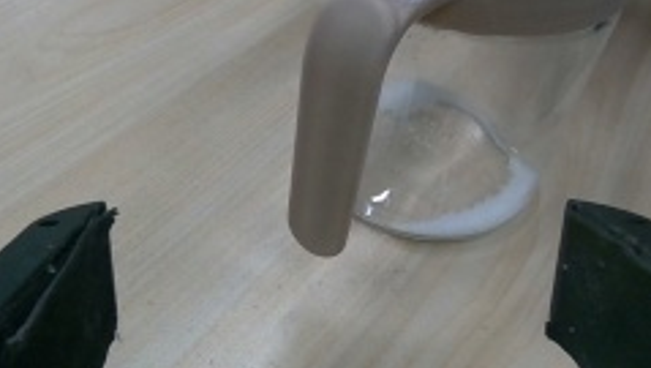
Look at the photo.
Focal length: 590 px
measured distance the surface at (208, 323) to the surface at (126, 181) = 2.5 inches
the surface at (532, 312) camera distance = 6.9 inches
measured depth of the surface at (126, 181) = 7.8 inches
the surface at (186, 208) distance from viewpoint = 7.6 inches
